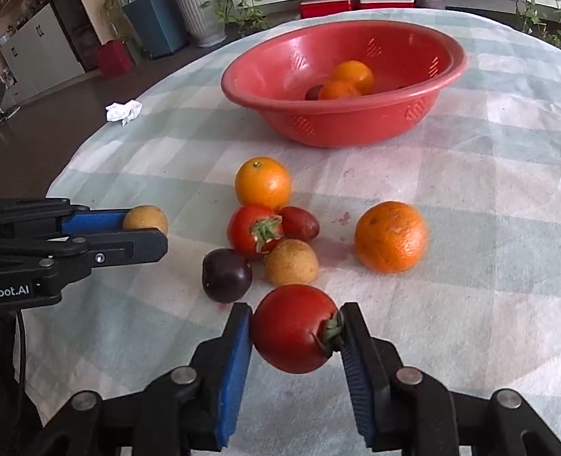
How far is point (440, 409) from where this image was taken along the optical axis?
2.43 inches

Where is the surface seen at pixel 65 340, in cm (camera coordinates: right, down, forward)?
(-15.0, 7.7, 19.2)

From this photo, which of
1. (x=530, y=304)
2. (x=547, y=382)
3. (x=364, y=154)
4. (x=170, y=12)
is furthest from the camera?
(x=170, y=12)

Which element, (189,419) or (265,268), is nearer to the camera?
(189,419)

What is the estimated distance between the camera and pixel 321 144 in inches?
9.37

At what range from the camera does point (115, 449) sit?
0.205ft

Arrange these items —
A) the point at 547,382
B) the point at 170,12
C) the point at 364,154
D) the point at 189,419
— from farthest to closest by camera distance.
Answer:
1. the point at 170,12
2. the point at 364,154
3. the point at 547,382
4. the point at 189,419

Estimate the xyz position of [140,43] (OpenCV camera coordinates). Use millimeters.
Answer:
(-1220, -1583, 2439)

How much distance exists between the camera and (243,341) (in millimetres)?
103

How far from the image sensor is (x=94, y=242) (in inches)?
5.94

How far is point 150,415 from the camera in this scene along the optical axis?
0.063 m

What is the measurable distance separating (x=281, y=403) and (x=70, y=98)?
135.22 inches

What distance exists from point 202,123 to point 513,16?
231.0 cm

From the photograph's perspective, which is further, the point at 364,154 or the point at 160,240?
the point at 364,154

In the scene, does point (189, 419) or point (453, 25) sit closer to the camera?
point (189, 419)

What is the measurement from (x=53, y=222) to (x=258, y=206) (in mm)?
134

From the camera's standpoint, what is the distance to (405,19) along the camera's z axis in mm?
432

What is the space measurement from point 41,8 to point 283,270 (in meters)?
4.030

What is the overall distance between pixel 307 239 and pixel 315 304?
0.088m

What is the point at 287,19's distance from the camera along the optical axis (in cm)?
197.6

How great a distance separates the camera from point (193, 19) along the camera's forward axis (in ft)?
6.515

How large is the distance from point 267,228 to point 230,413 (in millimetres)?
117

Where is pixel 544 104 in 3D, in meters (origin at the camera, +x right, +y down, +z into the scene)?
(0.246, -0.116, 0.231)
